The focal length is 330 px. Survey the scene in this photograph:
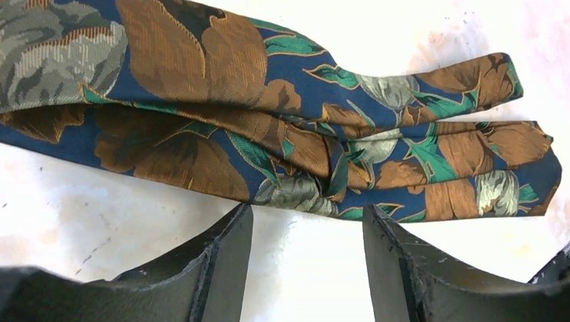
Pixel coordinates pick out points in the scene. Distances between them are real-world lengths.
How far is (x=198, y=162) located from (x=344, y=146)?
0.08 meters

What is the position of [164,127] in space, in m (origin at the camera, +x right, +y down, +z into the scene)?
(-0.051, -0.014, 0.146)

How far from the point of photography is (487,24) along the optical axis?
27.7 centimetres

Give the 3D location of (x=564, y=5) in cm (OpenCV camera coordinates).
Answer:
(29.4, -16.4, 33.3)

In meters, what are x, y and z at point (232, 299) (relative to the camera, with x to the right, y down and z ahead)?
(-0.017, 0.046, 0.110)

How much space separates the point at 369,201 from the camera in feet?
0.63

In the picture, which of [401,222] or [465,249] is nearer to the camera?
[401,222]

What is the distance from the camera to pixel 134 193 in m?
0.16

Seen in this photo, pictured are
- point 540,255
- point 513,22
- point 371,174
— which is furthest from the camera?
point 513,22

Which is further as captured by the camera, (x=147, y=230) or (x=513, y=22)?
(x=513, y=22)

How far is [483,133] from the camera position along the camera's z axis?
243 mm

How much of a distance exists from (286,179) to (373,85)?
0.290 feet

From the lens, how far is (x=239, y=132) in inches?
5.59

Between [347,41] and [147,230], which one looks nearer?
[147,230]

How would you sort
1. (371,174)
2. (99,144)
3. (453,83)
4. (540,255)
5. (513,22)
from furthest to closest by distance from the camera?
(513,22), (540,255), (453,83), (371,174), (99,144)

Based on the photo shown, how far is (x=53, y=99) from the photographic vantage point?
0.368 ft

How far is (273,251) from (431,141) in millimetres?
130

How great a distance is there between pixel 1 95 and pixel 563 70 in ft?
1.41

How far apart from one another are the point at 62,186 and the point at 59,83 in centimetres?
5.4

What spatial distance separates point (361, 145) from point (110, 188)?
0.13 m

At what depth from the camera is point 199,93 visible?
0.13m

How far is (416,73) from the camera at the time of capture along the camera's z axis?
0.22m

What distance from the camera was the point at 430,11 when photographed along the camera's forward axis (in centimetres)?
25.0
